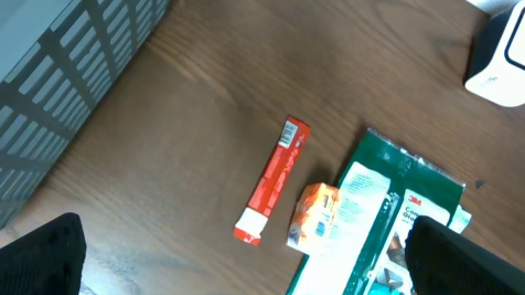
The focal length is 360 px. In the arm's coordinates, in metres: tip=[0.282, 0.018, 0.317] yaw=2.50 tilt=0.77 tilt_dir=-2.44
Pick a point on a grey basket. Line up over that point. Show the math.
Grey basket: at (49, 64)
Spot straight below the gripper: (184, 218)
Offset right in the picture ≈ -0.099 m
Offset up in the picture ≈ 0.093 m
Picture right, in the arm's axes = (cos(yaw), sin(yaw)) = (cos(2.50), sin(2.50)) = (-0.801, 0.598)
Picture up, in the arm's axes = (-sin(yaw), cos(yaw)) = (-0.598, -0.801)
Move = offset right * picture right + offset up * picture up = -0.099 * (-0.801, 0.598) + 0.093 * (-0.598, -0.801) = (0.024, -0.134) m
New position = tip + move = (0.282, 0.018) + (0.024, -0.134) = (0.306, -0.116) m
Distance to move = sqrt(0.024^2 + (-0.134)^2) = 0.136 m
Already lined up (within 0.02 m)? 0.136 >= 0.02, so no
